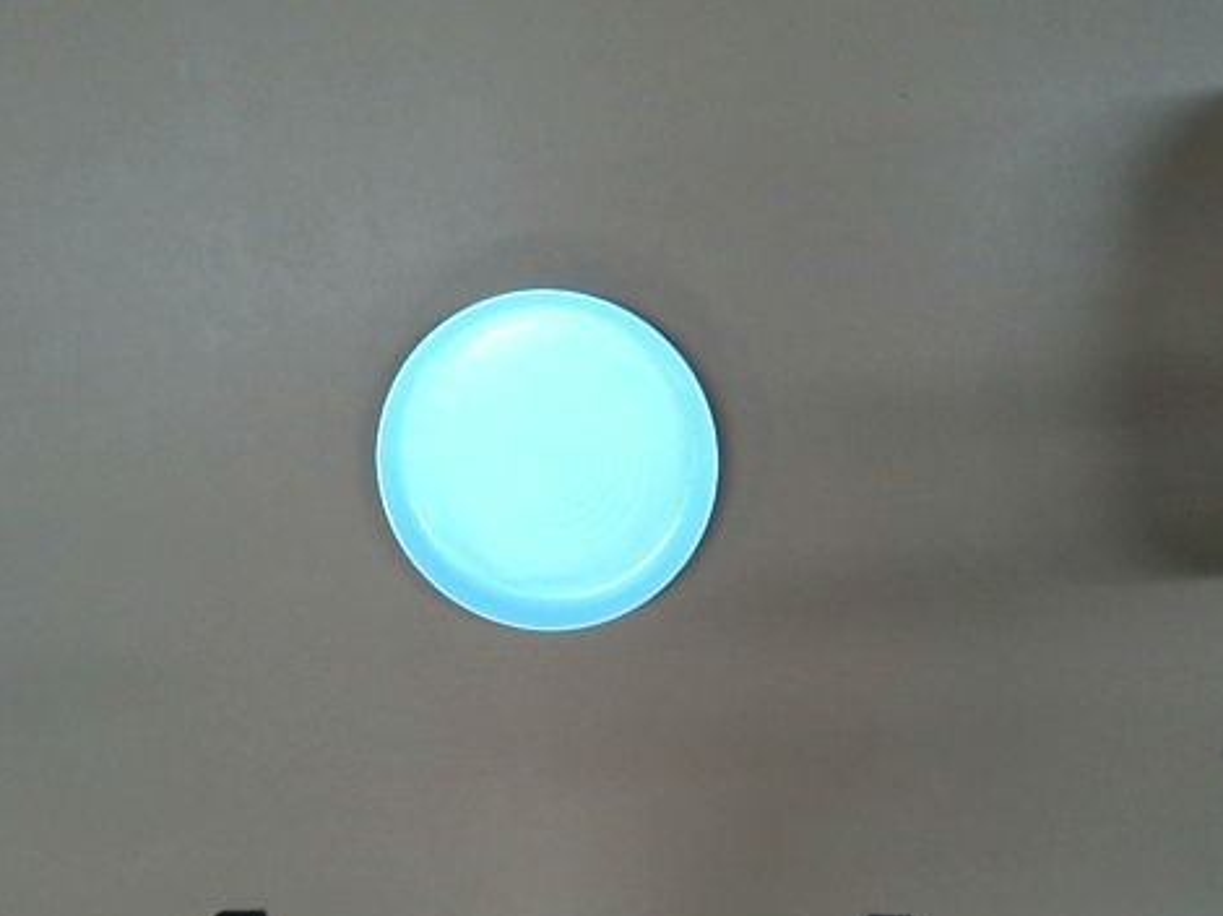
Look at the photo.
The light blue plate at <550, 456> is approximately 185 millimeters in width.
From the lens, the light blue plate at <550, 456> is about 559 millimeters away.
